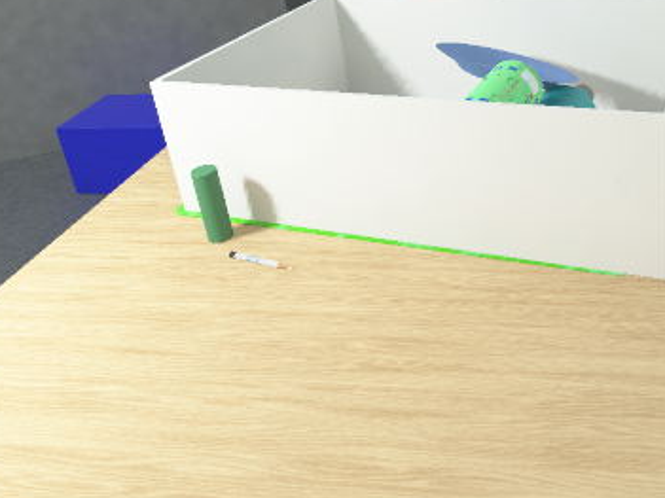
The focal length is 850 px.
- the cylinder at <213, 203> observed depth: 98.4 cm
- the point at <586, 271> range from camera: 82.2 cm
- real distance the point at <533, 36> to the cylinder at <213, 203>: 50.3 cm
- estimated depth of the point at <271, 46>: 117.9 cm
